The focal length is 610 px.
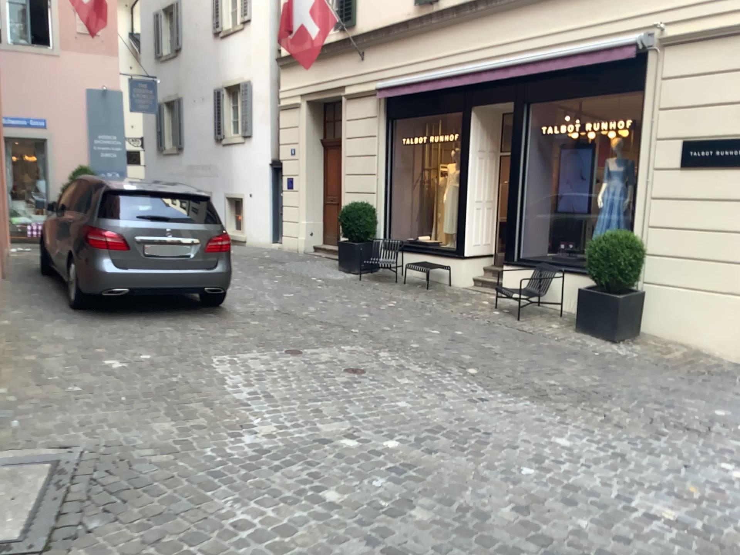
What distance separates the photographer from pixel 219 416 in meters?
3.83

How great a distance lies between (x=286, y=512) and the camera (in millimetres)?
2674

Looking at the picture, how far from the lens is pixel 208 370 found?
15.9ft

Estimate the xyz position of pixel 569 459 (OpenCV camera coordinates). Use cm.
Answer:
(121, 107, 361)

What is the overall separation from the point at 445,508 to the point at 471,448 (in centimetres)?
86

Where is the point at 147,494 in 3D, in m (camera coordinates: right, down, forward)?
(-0.97, 0.97, 2.74)

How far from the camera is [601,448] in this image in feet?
12.7

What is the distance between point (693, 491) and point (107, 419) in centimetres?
335

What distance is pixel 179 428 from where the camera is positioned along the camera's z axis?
3.58 meters

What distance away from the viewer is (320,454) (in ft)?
11.0

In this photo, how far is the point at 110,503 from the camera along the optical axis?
8.66ft

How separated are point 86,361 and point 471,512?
3.35 meters

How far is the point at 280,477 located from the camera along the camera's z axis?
3.02 metres

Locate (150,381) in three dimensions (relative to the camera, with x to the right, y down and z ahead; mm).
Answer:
(-1551, 754, 4438)

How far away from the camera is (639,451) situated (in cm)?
389
